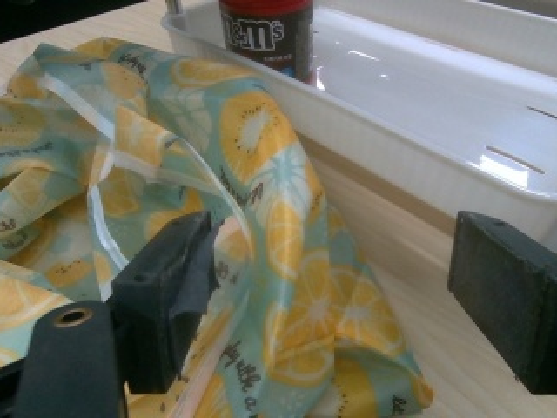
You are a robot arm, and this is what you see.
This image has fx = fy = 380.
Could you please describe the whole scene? A crumpled piece of teal fabric with a yellow and orange fruit print lies on a light wood-look surface, next to a white tray. A dark M&M's container with a red top stands in the tray. The two black jaws of a gripper are visible at the left and right of the view.
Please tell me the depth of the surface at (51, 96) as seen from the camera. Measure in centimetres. About 22.2 centimeters.
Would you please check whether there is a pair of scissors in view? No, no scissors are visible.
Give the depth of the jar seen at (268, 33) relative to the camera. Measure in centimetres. About 24.9 centimeters.
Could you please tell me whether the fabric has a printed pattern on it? Yes, the fabric has a printed pattern.
